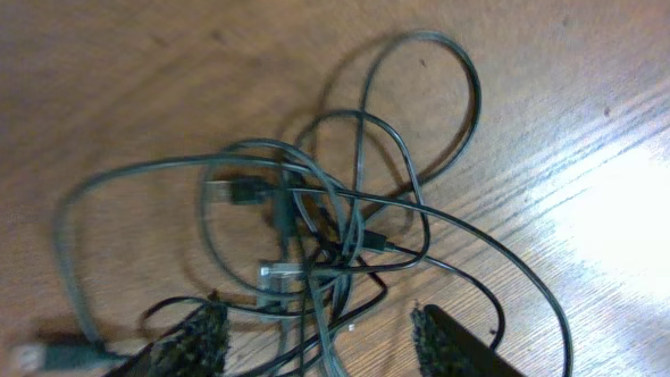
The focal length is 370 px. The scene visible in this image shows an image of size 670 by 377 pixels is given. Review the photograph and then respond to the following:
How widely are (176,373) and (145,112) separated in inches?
6.47

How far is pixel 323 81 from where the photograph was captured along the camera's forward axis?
0.199 metres

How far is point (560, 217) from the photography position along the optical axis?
22.3cm

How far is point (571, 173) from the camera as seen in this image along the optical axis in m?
0.220

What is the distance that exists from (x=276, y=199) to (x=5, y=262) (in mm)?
148

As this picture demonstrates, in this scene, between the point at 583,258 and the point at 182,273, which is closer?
the point at 182,273

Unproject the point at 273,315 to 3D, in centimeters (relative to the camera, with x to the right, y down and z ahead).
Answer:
(-3.5, 7.2, 20.9)

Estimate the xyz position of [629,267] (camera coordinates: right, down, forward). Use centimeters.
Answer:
(18.5, 5.0, 23.2)

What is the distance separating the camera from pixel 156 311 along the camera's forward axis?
0.667ft

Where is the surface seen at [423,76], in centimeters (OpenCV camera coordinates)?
(4.8, -6.2, 20.5)

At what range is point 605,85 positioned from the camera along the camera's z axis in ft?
0.710

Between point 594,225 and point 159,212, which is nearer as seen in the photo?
point 159,212

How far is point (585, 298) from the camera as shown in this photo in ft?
0.756

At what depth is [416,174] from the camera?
0.210m

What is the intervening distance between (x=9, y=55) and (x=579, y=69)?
30.6 cm

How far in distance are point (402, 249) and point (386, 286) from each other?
2.4 cm

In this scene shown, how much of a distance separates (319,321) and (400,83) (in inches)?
5.63

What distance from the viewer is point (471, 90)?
0.208 metres

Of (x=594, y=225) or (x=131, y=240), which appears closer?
(x=131, y=240)

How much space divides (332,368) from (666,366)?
0.724 ft

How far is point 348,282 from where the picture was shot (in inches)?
8.31
